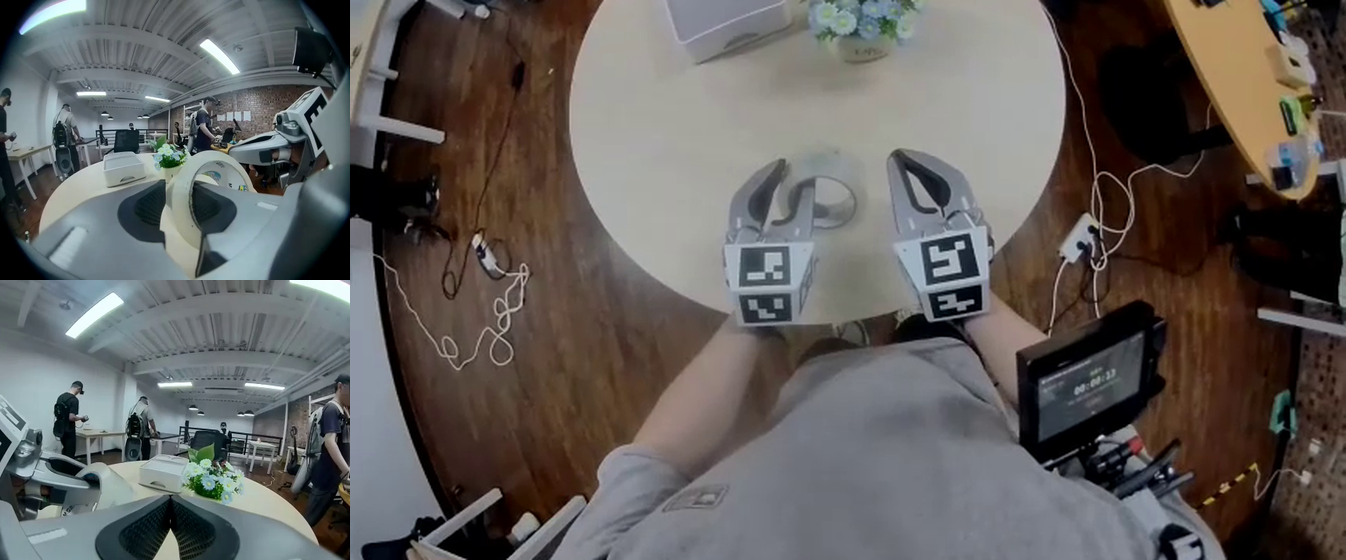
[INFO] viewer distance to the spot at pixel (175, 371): 4.25 metres
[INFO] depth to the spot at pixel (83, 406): 2.47 metres
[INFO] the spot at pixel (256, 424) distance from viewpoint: 4.98 metres
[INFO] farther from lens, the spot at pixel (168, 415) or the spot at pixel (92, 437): the spot at pixel (168, 415)
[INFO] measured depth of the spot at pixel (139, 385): 4.19 metres
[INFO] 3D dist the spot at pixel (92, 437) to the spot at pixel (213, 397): 4.76 metres
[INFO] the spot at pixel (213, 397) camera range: 5.14 metres
